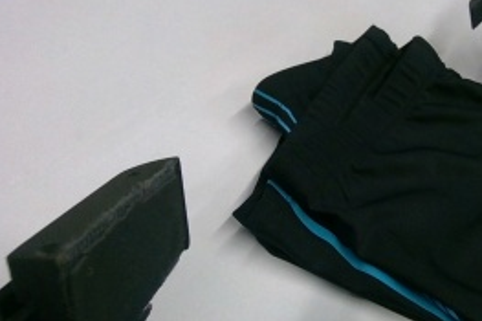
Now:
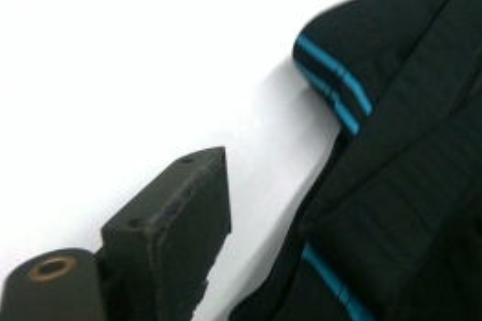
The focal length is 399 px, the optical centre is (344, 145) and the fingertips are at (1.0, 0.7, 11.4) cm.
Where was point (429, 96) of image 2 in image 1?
[327, 115]
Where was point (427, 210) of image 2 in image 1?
[327, 161]
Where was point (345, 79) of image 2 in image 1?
[282, 107]
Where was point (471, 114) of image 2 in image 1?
[350, 123]
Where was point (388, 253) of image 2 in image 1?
[309, 176]
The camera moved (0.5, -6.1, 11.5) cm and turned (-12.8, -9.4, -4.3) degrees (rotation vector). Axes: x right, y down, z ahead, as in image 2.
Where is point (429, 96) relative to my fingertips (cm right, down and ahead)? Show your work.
Same point in image 1: (327, 115)
Lens distortion: small
With the camera's turn undone = (327, 115) rotated by (12.8, 9.4, 4.3) degrees = (400, 23)
Parallax in y = 23 - 96 = -73 px
Pixels from centre = 23 - 145 = -122 px
Depth = (focal length * move down - pixels from centre * move ahead) / parallax = (399 * (-6.1) - (-122) * 11.5) / (-73) = (-2433.9 - (-1403)) / (-73) = -1030.9 / (-73) = 14.1 cm
Right of the camera = (x - centre x) * depth / focal length = (429 - 344) * 14.1 / 399 = 3.0 cm
Down from the camera = (y - centre y) * depth / focal length = (96 - 145) * 14.1 / 399 = -1.7 cm
From the fingertips = (right, down, depth) - fingertips = (3.0, -1.7, 14.1) - (1.0, 0.7, 11.4) = (2.0, -2.4, 2.7) cm
Between the fingers? no
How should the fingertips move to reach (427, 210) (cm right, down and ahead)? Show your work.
Same point in image 1: (327, 161)
Lens distortion: small
With the camera's turn undone = (327, 161) rotated by (12.8, 9.4, 4.3) degrees = (395, 72)
Parallax in y = 72 - 210 = -138 px
Pixels from centre = 72 - 145 = -73 px
Depth = (focal length * move down - pixels from centre * move ahead) / parallax = (399 * (-6.1) - (-73) * 11.5) / (-138) = (-2433.9 - (-839.5)) / (-138) = -1594.4 / (-138) = 11.6 cm
Right of the camera = (x - centre x) * depth / focal length = (427 - 344) * 11.6 / 399 = 2.4 cm
Down from the camera = (y - centre y) * depth / focal length = (210 - 145) * 11.6 / 399 = 1.9 cm
From the fingertips = (right, down, depth) - fingertips = (2.4, 1.9, 11.6) - (1.0, 0.7, 11.4) = (1.4, 1.2, 0.2) cm
Between the fingers? maybe
